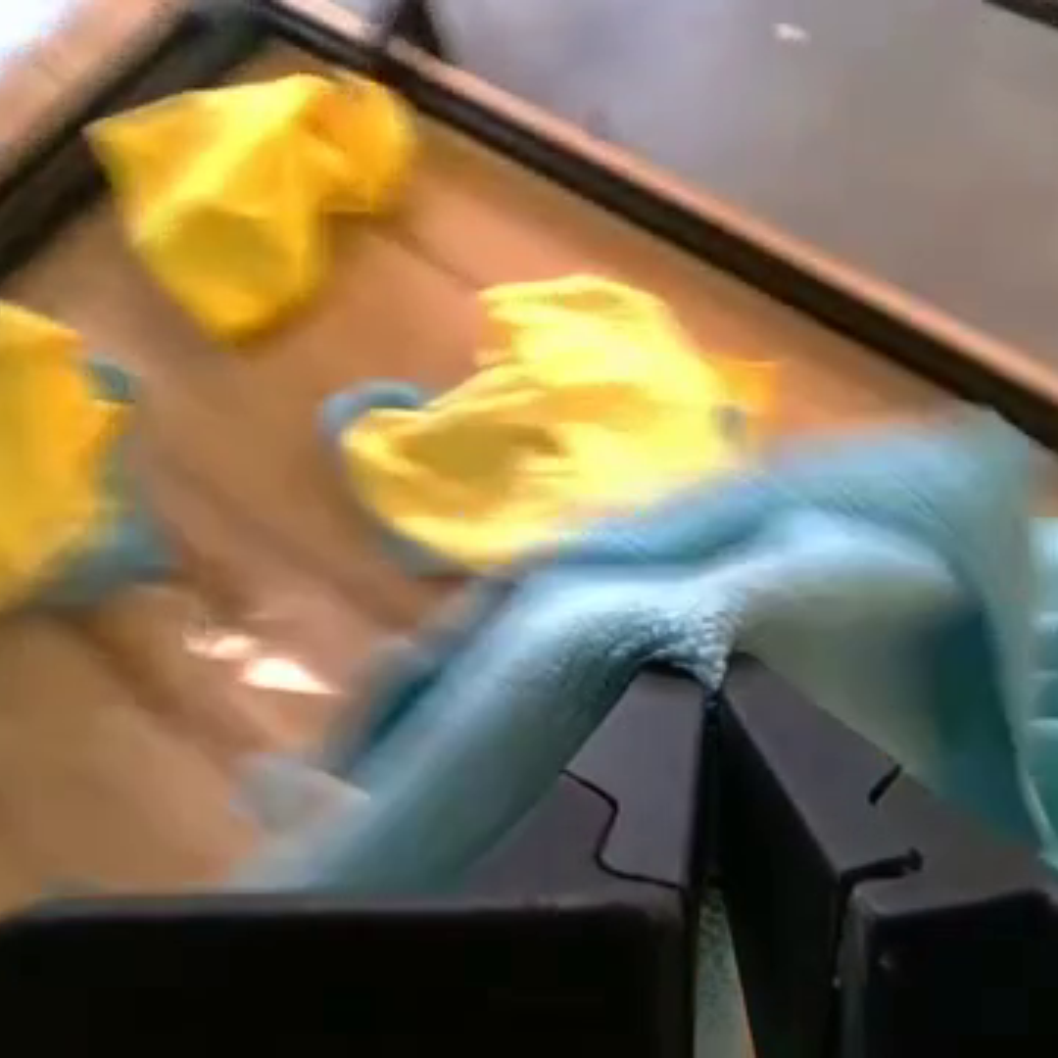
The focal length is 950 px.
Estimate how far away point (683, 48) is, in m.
1.870
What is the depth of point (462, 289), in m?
0.613
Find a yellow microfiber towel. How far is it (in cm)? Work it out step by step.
Position in the image: (242, 160)
Opposite edges: (134, 243), (413, 134)
Span in pixels = √((413 - 134)² + (243 - 134)²) = 300 px
Actual span ≈ 19.6 cm
Depth = focal length × actual span / span in pixels = 950 × 19.6 / 300 = 62.1 cm
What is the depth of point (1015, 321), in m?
1.531
